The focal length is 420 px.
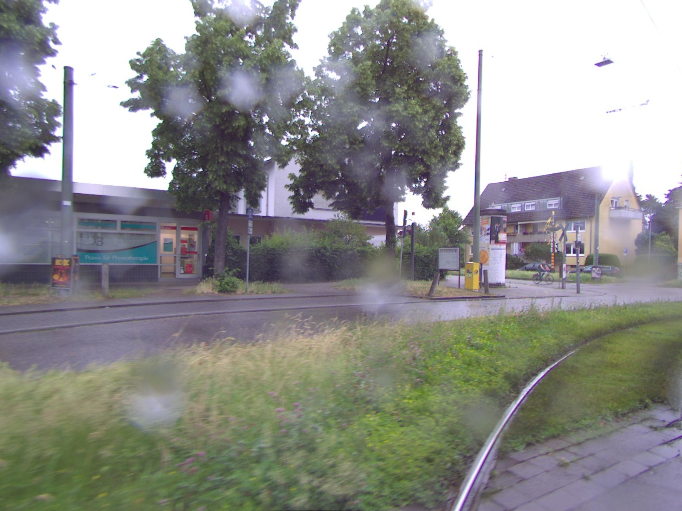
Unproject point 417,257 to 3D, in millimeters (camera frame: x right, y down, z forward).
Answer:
(4617, 132, 25823)

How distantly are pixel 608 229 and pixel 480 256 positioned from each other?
39.0 m

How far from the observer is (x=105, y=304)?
10.6 m

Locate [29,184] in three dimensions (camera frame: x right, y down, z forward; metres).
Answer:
(-11.48, -2.53, 14.84)

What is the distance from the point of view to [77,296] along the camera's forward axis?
11349 millimetres

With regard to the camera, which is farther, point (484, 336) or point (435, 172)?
point (435, 172)

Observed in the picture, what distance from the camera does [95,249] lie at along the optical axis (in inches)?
684

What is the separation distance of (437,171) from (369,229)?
11.0 m

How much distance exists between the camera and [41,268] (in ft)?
53.2

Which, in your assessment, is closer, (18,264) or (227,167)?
(227,167)

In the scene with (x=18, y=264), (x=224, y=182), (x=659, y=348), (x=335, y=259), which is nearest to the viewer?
(x=659, y=348)

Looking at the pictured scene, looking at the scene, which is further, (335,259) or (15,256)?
(335,259)

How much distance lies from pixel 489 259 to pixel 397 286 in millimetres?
8136

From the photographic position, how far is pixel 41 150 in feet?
43.5

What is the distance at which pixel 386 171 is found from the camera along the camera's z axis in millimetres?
19192

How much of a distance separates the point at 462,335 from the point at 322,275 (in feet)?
53.0

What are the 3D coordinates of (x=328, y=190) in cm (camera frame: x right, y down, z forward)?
(-61, -292, 1964)

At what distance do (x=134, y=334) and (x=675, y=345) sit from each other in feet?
60.4

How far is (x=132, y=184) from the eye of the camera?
16.8 metres

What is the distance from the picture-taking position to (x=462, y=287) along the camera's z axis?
62.9ft

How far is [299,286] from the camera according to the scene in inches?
680

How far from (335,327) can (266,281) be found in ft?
36.9

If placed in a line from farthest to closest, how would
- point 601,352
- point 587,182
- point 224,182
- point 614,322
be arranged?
point 587,182, point 224,182, point 614,322, point 601,352
